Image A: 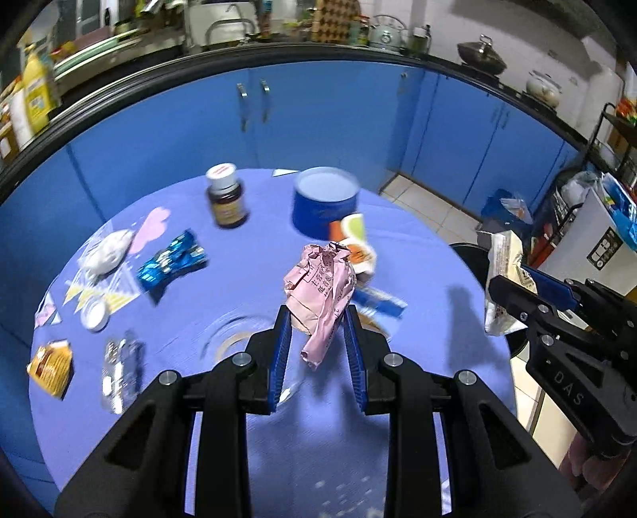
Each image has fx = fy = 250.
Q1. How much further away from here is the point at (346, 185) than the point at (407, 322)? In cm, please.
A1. 4.4

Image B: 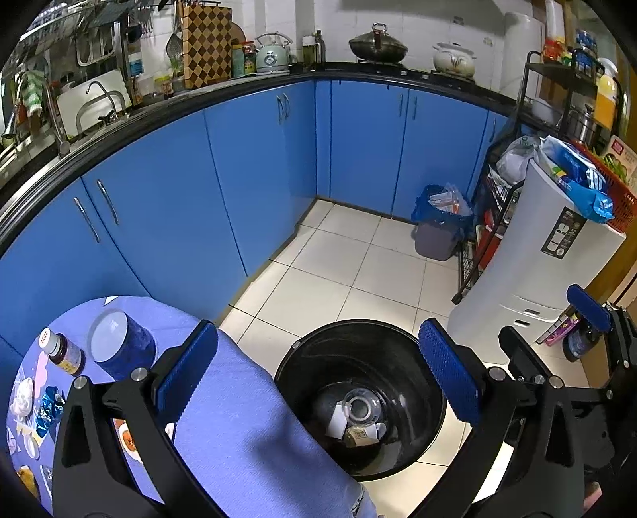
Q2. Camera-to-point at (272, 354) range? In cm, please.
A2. 81.4

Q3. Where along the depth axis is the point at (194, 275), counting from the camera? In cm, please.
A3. 69.9

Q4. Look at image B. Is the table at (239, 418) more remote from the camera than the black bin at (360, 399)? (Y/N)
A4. N

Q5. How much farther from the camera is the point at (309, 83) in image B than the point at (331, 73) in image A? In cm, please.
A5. 38.8

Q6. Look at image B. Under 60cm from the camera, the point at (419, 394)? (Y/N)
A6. Y

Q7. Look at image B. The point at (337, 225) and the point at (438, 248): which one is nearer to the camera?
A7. point at (438, 248)

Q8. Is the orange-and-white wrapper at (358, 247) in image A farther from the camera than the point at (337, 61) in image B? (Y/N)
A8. N

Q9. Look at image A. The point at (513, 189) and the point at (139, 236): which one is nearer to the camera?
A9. point at (139, 236)

